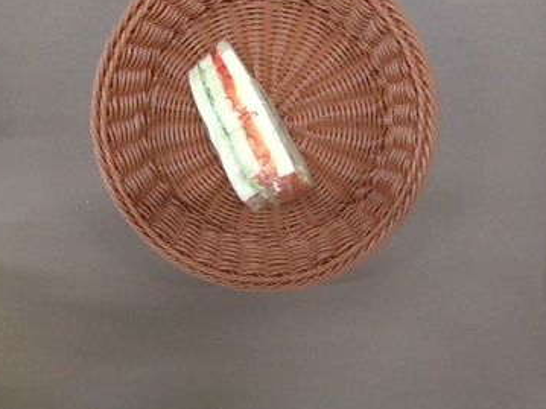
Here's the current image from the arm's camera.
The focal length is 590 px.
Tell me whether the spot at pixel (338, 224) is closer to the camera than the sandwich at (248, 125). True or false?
false
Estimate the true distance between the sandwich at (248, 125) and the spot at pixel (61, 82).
207 mm
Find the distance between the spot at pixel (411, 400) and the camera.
622 mm
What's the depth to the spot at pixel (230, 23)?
529 mm
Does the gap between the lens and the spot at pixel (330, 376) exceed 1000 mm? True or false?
false
